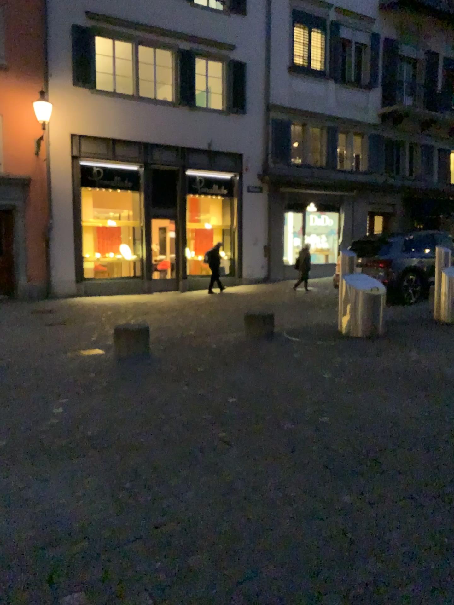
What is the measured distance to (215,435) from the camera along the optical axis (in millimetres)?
3758

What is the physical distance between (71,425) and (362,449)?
2.24 m

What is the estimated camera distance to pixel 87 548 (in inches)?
90.1

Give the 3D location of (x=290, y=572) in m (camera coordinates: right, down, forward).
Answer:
(0.27, 1.13, 2.08)

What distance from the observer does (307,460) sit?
3.21 metres

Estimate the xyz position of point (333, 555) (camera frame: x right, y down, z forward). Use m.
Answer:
(0.46, 1.12, 2.19)

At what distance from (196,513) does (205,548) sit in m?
0.32

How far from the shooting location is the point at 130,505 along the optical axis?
2676mm

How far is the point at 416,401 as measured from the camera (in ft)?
14.1

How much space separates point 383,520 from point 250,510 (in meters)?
0.65

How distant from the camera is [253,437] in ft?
12.1

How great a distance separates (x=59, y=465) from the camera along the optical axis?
323 cm

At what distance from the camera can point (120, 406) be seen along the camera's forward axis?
179 inches

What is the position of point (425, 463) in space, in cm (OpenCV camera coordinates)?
(123, 103, 312)

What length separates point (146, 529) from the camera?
8.00 feet
